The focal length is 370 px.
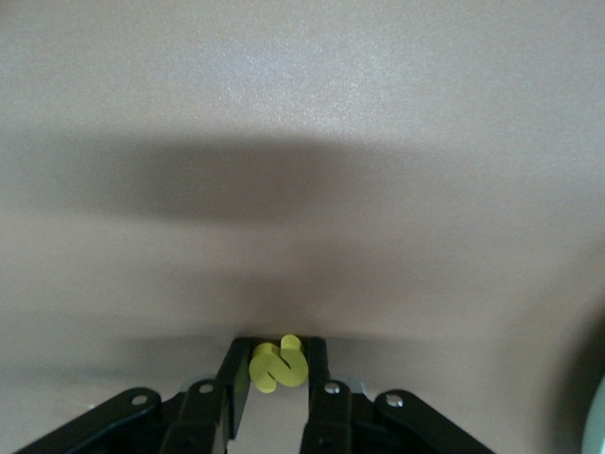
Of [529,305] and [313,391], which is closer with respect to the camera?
[313,391]

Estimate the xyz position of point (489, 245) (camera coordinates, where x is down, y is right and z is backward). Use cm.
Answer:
(0.7, 7.5, -14.9)

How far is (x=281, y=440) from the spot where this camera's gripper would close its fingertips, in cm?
3.9

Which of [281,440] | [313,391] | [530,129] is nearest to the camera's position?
[313,391]

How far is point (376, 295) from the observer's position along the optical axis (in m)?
0.15

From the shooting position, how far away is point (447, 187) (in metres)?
0.14

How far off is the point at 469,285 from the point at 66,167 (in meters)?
0.17

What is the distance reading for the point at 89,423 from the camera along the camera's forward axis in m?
0.10

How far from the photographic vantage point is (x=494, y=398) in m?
0.17

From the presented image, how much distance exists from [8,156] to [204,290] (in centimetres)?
8.8

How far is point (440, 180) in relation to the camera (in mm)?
142

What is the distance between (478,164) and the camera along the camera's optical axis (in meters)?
0.14

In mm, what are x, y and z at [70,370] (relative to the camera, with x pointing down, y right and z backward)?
(61, -101, -156)

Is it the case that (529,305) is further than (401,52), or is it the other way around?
(529,305)

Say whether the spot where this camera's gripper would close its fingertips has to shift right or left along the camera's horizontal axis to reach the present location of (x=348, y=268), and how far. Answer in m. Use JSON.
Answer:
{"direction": "right", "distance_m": 0.028}

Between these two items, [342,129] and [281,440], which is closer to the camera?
[342,129]

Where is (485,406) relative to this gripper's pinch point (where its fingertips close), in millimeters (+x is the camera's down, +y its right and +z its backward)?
(22, 93, -2)

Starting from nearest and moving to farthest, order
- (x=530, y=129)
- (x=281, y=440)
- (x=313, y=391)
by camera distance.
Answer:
1. (x=313, y=391)
2. (x=530, y=129)
3. (x=281, y=440)

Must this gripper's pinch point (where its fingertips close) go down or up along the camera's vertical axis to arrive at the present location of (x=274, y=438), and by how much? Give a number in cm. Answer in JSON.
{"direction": "down", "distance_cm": 3.7}

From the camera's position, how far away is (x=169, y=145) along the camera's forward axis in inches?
5.35

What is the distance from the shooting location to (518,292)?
0.15 m

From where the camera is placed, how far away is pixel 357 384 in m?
0.16

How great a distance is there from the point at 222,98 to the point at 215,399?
4.01 inches

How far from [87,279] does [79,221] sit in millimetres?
24

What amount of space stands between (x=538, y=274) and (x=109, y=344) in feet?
0.60

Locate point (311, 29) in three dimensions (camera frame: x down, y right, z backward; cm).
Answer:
(-7.0, 0.2, -12.8)

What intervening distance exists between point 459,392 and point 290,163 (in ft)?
0.42
